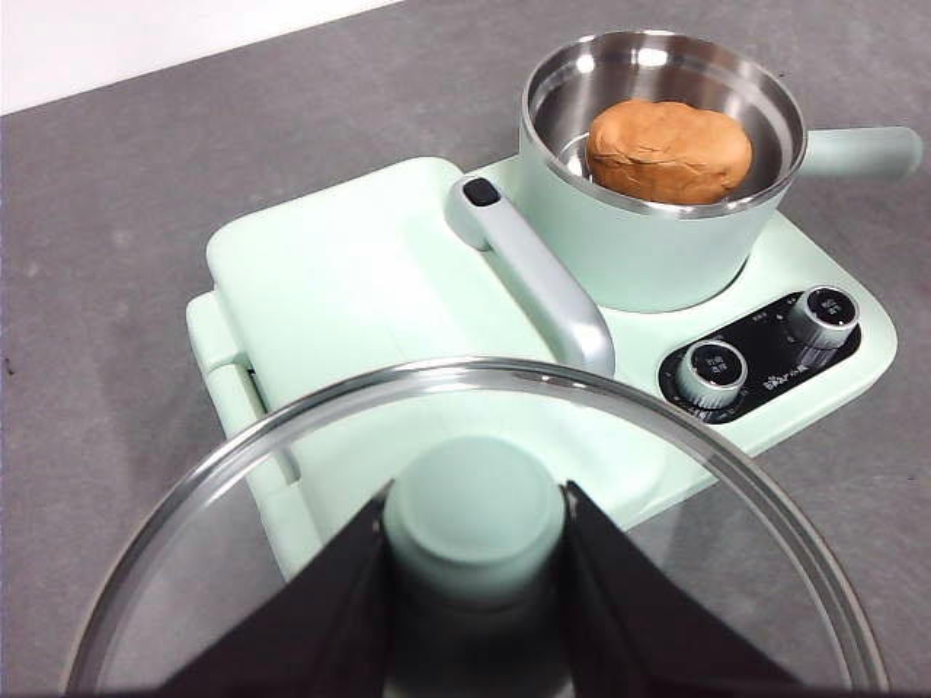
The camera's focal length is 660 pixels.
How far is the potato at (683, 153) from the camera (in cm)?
36.6
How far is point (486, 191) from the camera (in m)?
0.36
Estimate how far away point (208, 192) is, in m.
0.53
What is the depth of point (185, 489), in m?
0.16
